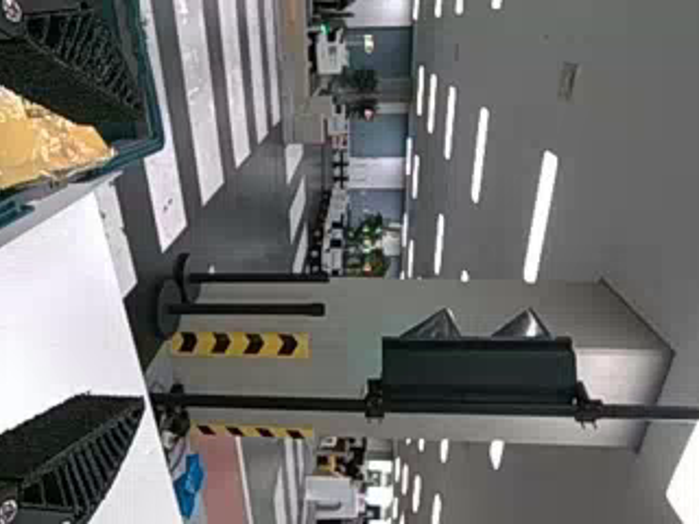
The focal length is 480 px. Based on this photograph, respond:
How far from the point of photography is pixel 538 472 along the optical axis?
13.788 ft

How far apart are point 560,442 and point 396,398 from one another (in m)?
1.477

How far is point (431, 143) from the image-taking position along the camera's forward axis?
10231 millimetres

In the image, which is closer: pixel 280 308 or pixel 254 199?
pixel 280 308

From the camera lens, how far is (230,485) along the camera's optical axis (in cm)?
403.1

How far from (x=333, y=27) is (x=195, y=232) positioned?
22.388 ft

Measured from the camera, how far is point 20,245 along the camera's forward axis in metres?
0.446

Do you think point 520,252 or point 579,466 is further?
point 520,252

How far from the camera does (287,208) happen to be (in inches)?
268.52

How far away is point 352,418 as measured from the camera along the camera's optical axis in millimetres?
2776

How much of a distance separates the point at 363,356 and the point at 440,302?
685 mm

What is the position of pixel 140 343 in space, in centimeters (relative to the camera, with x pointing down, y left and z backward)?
(40.7, 103.5, -228.8)

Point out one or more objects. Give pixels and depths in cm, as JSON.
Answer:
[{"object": "yellow bag", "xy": [1, 132], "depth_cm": 21.3}]

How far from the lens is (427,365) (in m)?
1.818

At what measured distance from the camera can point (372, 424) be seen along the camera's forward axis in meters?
2.771

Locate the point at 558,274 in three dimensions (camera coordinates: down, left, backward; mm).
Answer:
(97, -1693, -3955)

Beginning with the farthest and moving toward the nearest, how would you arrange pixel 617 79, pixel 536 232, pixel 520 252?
pixel 520 252, pixel 536 232, pixel 617 79

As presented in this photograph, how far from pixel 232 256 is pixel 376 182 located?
1094.5cm
